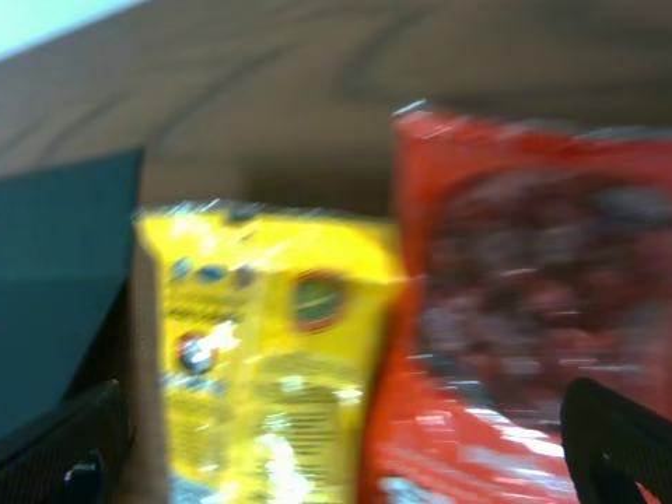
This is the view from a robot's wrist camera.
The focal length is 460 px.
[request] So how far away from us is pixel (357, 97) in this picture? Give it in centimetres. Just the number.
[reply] 21.1
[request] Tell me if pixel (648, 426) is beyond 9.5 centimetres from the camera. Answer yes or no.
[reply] no
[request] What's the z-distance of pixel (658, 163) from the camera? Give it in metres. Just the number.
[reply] 0.132
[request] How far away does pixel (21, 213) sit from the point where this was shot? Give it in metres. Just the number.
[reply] 0.323
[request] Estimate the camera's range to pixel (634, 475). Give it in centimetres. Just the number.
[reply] 7.2
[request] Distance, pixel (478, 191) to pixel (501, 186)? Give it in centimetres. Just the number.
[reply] 0.8
